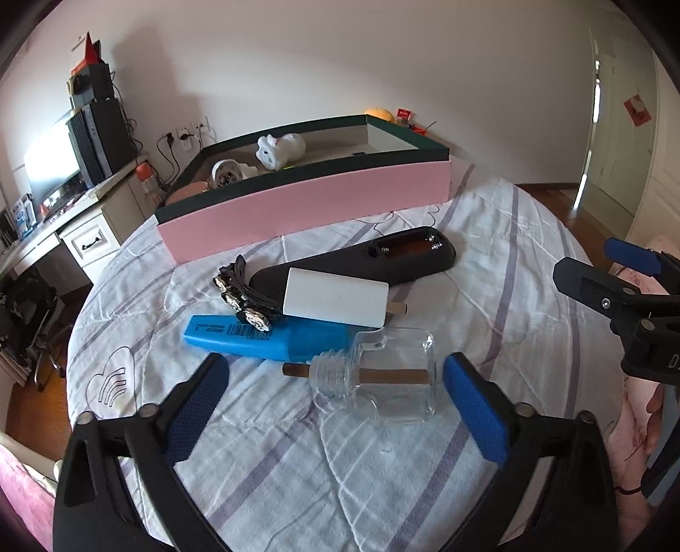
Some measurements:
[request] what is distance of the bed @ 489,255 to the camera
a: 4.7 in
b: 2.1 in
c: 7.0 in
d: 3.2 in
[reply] c: 7.0 in
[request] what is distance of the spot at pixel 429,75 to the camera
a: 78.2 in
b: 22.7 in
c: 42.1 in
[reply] c: 42.1 in
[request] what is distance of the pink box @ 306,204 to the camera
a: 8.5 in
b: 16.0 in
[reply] a: 8.5 in
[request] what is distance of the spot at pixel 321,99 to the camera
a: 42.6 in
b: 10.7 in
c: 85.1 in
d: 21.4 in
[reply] a: 42.6 in
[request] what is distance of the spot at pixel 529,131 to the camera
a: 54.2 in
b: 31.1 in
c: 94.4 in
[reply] a: 54.2 in
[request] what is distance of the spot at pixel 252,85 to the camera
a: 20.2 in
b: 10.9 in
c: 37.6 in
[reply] c: 37.6 in
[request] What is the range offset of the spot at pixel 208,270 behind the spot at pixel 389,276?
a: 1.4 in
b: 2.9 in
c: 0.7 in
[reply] a: 1.4 in
